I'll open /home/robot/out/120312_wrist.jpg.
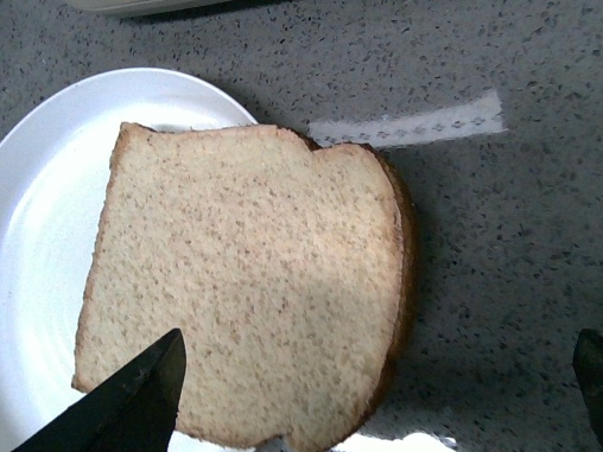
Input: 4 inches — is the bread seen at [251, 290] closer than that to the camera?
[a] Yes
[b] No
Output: [b] No
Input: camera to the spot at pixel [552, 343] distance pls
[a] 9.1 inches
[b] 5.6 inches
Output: [b] 5.6 inches
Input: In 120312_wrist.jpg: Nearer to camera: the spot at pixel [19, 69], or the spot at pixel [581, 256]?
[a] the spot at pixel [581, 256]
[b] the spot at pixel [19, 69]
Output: [a] the spot at pixel [581, 256]
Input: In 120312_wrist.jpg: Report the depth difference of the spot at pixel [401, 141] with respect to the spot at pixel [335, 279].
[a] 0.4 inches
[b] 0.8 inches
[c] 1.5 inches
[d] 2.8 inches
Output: [c] 1.5 inches
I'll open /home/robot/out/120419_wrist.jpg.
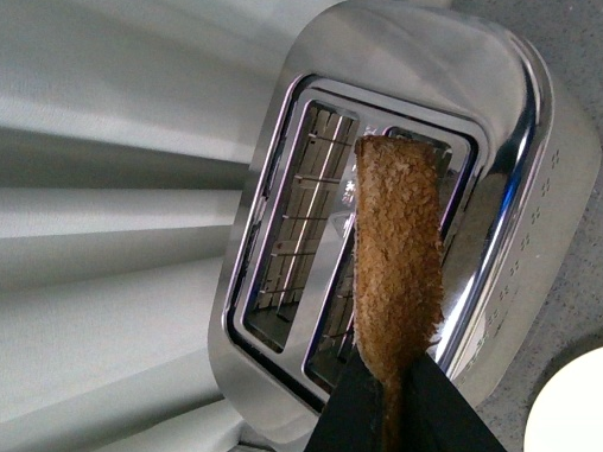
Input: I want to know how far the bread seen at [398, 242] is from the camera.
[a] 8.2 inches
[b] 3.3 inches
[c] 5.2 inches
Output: [b] 3.3 inches
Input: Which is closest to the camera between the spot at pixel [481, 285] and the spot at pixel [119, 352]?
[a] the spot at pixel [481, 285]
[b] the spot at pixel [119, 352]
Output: [a] the spot at pixel [481, 285]
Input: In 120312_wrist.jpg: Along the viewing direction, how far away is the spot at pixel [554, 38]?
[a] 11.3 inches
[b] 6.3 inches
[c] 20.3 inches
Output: [b] 6.3 inches
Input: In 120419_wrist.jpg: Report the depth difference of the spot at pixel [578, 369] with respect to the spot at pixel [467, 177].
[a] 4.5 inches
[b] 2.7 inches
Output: [a] 4.5 inches
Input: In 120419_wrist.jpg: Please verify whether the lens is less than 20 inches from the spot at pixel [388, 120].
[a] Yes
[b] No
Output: [a] Yes
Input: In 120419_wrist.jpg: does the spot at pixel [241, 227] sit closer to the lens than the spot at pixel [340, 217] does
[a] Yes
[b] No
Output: [b] No
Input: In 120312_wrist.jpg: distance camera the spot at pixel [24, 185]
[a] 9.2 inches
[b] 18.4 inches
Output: [a] 9.2 inches
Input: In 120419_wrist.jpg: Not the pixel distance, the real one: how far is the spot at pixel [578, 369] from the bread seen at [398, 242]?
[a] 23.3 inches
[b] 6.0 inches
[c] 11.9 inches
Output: [c] 11.9 inches
